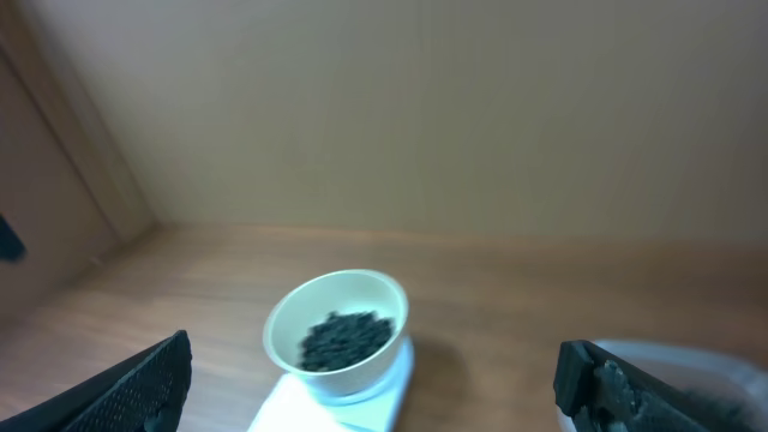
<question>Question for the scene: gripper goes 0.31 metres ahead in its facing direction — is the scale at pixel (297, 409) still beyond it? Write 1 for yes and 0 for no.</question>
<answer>0</answer>
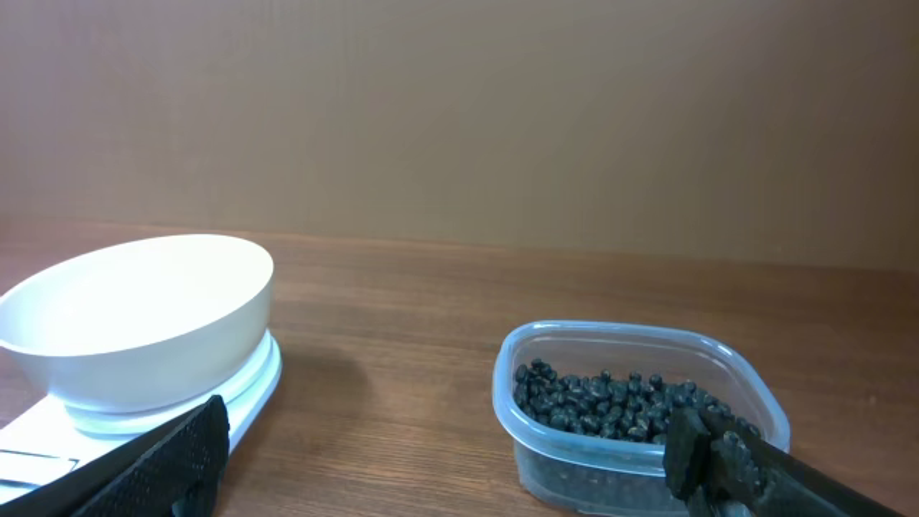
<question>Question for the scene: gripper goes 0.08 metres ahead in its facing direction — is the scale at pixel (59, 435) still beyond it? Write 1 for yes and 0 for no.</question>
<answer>1</answer>
